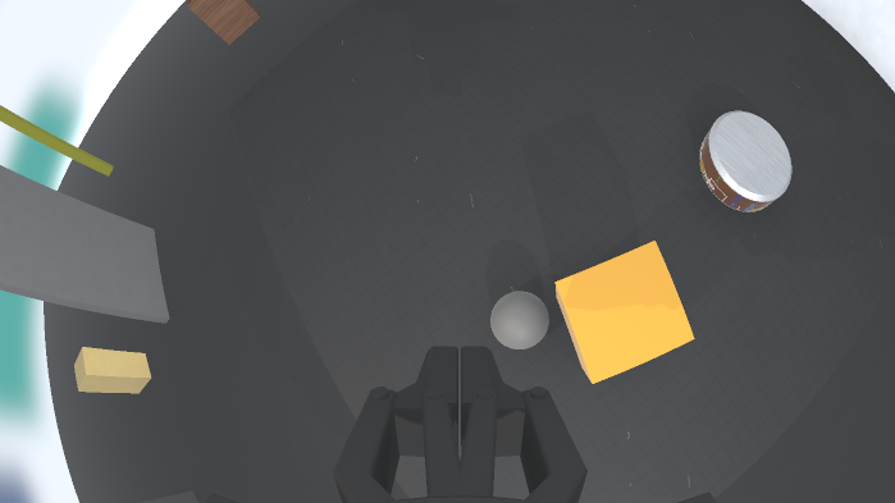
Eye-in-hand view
In this picture, the block is left of the gripper or right?
Answer:
That's right.
Let me know the depth of the block.
Answer:
Somewhere near 177 mm.
You're looking through the wrist camera. How would you move to aim straight at the can?
Answer:
Go 227 mm to the right and 87 mm up.
How far are the pincers' tips from the ball?
Answer:
The ball is 117 mm away.
In the direction the fingers point, how far is the can ahead of the jaws?
Answer:
115 mm along the approach axis.
Does the surface at [475, 238] appear on the left or right relative to the tool tip?
Answer:
right
What's the remaining forward stroke to the surface at [343, 279]?
Answer:
Around 201 mm to go.
which direction should the robot hand go, and how much, to face the surface at [471, 237] straight on
Answer:
Shift it 10 mm to the right and 15 mm up.
